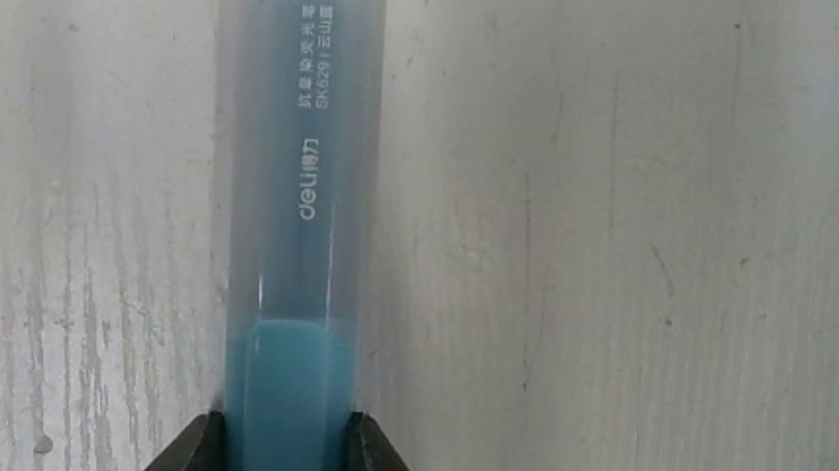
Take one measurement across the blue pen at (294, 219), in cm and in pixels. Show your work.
True size ≈ 2.3 cm
Opposite edges: (233, 218), (363, 221)
Size in the image = √((363 - 233)² + (221 - 218)²) = 130 px
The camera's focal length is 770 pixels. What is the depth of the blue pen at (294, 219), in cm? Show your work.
Distance = focal length × true size / size in the image = 770 × 2.3 / 130 = 13.6 cm
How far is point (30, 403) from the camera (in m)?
0.149
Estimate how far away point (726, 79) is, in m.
0.142
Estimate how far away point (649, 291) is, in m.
0.147
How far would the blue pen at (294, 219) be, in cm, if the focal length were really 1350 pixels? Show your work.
Distance = focal length × true size / size in the image = 1350 × 2.3 / 130 = 23.9 cm
